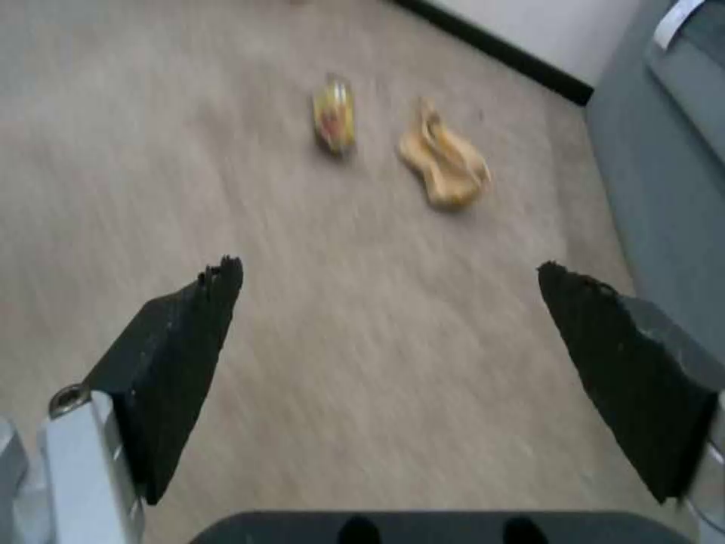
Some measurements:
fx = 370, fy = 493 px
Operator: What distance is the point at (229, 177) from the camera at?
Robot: Roughly 49.1 centimetres
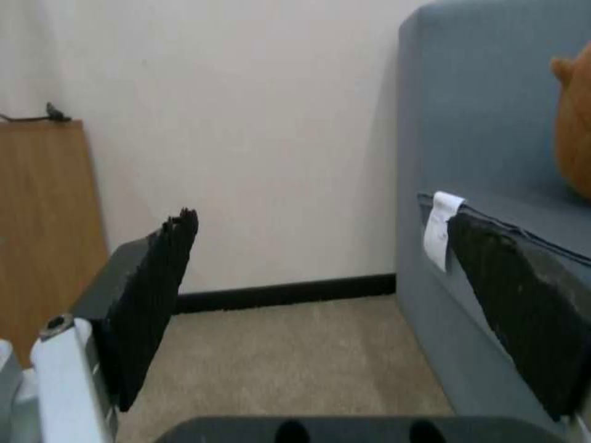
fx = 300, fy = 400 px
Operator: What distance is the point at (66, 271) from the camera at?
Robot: Roughly 68.0 centimetres
